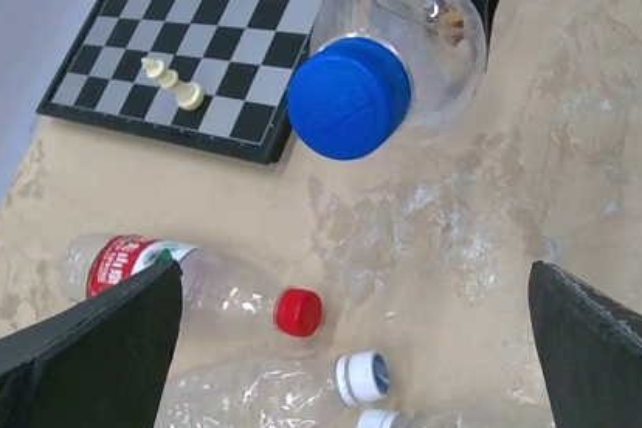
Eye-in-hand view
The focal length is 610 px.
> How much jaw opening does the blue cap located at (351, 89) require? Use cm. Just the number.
3.5
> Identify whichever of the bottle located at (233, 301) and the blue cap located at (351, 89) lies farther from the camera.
bottle
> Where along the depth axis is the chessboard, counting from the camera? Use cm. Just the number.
57.8
